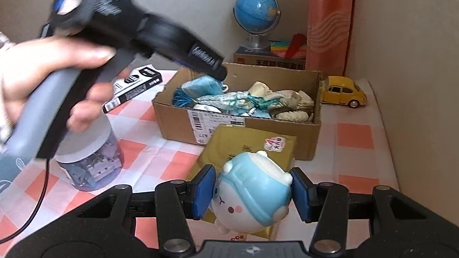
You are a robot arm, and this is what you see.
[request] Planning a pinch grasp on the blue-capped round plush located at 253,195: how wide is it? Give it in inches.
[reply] around 1.5 in
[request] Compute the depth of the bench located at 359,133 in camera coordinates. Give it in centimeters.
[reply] around 37.3 cm
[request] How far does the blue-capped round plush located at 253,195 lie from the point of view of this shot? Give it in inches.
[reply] around 4.6 in
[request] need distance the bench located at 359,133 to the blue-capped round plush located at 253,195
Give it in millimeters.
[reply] around 306 mm
